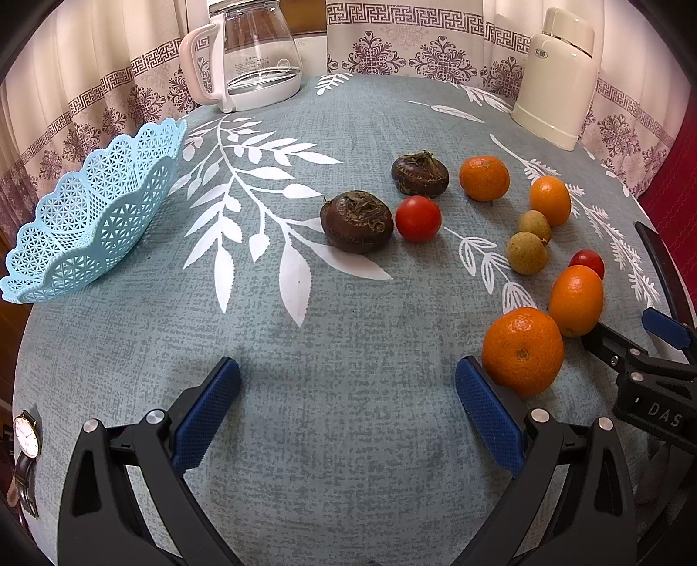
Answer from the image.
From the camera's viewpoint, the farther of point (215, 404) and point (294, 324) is point (294, 324).
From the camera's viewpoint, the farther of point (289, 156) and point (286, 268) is point (289, 156).
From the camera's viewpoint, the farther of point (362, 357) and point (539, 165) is point (539, 165).
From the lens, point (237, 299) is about 13.4 centimeters away.
